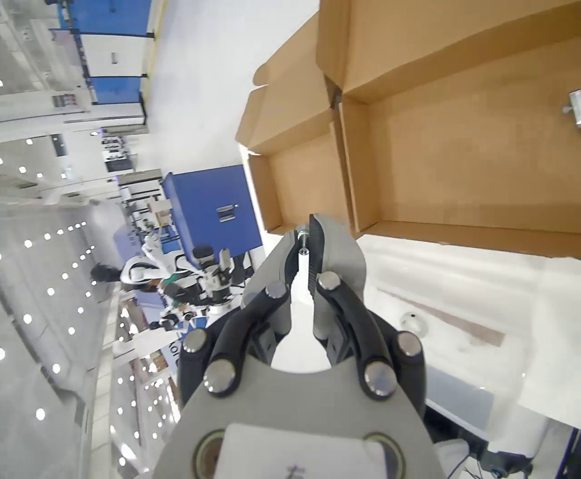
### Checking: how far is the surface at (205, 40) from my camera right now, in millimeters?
2168 mm

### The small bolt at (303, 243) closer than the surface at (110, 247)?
yep

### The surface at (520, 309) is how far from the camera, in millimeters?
284 mm

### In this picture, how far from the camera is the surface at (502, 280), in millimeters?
292 mm

